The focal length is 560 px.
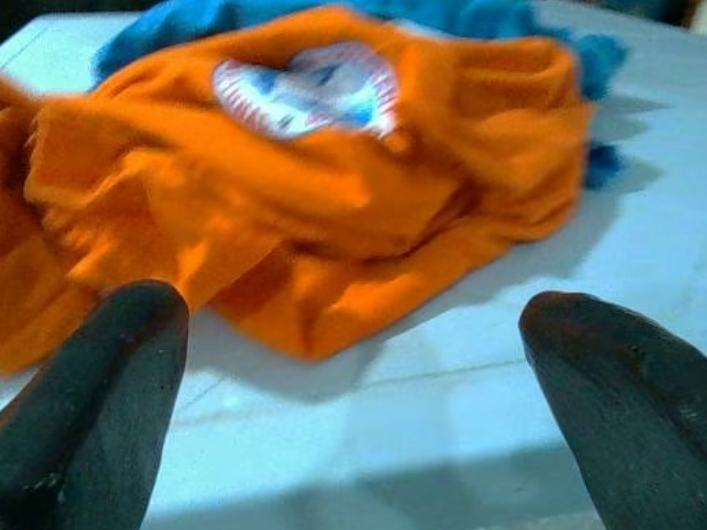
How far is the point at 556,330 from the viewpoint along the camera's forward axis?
0.09 meters

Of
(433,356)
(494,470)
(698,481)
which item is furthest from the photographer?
(433,356)

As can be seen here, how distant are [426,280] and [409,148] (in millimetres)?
49

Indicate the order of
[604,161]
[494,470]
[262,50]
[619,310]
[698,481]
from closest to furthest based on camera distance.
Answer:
[698,481]
[619,310]
[494,470]
[262,50]
[604,161]

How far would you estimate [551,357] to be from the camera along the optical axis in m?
0.09

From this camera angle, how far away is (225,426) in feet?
0.54

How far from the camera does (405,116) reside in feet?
0.67

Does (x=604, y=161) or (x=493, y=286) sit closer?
(x=493, y=286)

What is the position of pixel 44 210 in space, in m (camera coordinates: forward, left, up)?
(0.190, 0.107, 0.019)

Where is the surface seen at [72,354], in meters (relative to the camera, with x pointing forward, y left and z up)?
(0.071, 0.037, -0.012)

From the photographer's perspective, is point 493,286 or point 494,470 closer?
point 494,470

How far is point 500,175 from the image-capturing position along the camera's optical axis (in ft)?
0.74

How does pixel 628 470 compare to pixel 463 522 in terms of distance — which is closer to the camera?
pixel 628 470

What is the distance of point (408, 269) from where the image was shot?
213 millimetres

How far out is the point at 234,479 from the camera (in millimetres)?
150

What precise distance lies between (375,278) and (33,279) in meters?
0.12

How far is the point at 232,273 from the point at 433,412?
7.7cm

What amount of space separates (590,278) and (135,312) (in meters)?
0.20

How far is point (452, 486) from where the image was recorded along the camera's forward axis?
0.16 metres

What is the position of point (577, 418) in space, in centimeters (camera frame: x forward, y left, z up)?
(8.8, -3.5, -2.4)

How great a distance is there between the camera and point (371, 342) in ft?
0.65

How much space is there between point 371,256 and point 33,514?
0.541 feet

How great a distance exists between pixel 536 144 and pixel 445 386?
0.12 m
